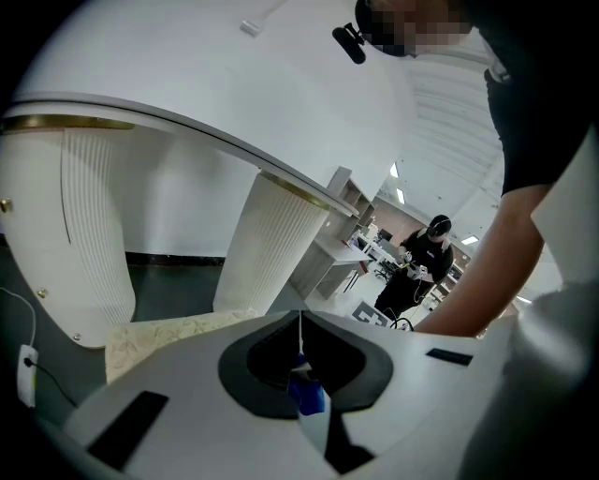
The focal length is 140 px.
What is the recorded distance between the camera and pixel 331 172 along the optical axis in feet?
3.356

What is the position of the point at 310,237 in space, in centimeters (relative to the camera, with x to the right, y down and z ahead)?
(4.2, -1.6, 47.4)

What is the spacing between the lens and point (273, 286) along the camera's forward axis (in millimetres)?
529

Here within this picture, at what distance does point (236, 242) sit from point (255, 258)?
10.1 cm

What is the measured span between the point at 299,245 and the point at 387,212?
5464 millimetres

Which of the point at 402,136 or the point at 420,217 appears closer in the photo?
the point at 402,136

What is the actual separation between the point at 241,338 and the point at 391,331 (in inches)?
3.47

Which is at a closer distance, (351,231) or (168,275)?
(168,275)

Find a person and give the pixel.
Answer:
(426, 263)

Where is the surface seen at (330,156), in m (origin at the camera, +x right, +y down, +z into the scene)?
(0.241, -0.632, 0.926)

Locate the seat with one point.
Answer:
(169, 333)

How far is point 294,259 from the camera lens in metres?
0.499

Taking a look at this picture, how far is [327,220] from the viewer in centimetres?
141.9

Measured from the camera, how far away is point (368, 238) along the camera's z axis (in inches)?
142.67

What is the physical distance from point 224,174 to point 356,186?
1.036 meters

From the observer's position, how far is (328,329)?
77 millimetres

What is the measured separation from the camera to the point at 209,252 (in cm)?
83.2

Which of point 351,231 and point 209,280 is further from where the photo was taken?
point 351,231

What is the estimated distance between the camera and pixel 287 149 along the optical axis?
731 mm
